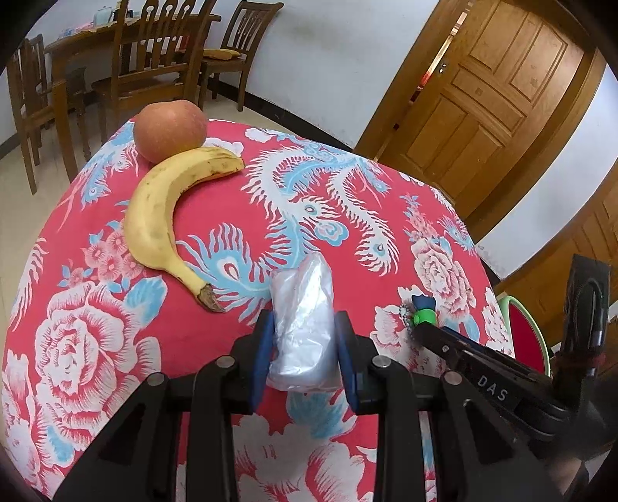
Query: What's the distance to the surface at 357,249 from the camera position? (in centimeters)
Result: 22.9 cm.
Query: Give me the range from the camera to the surface at 151,339. (in centimeters)
Result: 11.5 cm.
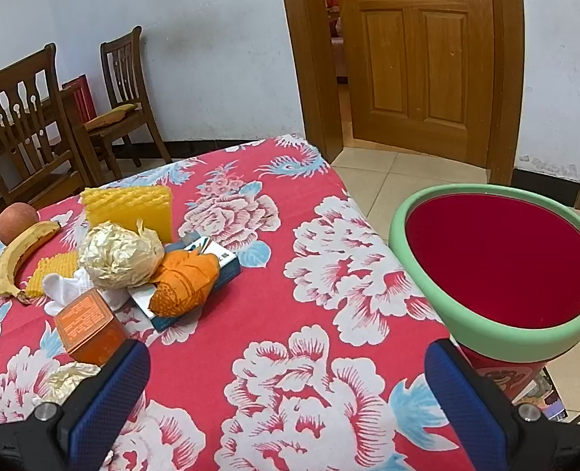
Query: What's the distance to the surface at 114,229 from the camera position? (in centimeters)
Result: 24.0 cm.
Query: Give me the range from the camera to the surface at 524,332. (in centimeters)
Result: 20.0 cm.
